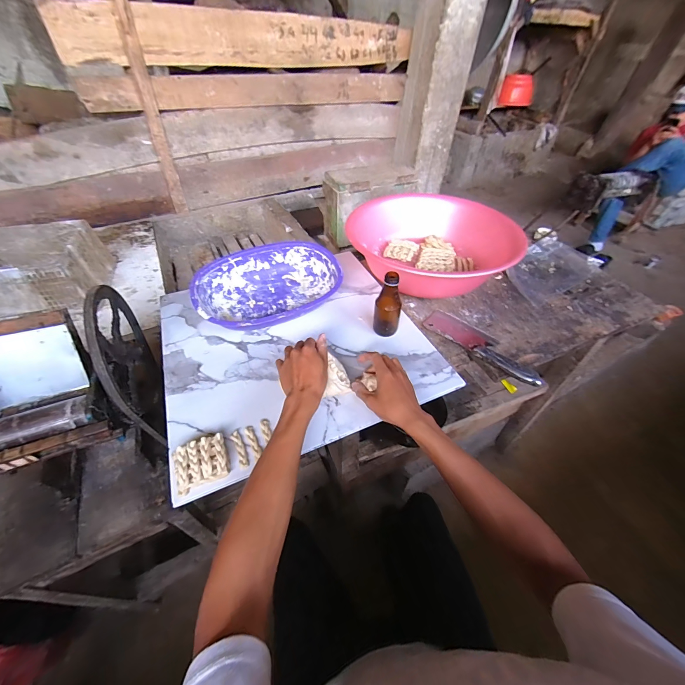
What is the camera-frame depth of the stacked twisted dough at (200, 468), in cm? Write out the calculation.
Opposite edges: (174, 475), (227, 450)
Real size across the view ≈ 8.4 cm
Apparent size = √((227 - 174)² + (475 - 450)²) = 59 px
Focal length ≈ 300 px
Depth = focal length · real size / apparent size = 300 · 8.4 / 59 = 42.7 cm
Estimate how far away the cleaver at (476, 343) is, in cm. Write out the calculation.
Opposite edges: (427, 316), (545, 384)
Real size across the view ≈ 27.6 cm
Apparent size = √((545 - 427)² + (384 - 316)²) = 136 px
Depth = focal length · real size / apparent size = 300 · 27.6 / 136 = 60.9 cm
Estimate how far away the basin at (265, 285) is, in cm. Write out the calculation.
Opposite edges: (192, 304), (341, 267)
Real size across the view ≈ 33.2 cm
Apparent size = √((341 - 192)² + (304 - 267)²) = 154 px
Depth = focal length · real size / apparent size = 300 · 33.2 / 154 = 64.7 cm
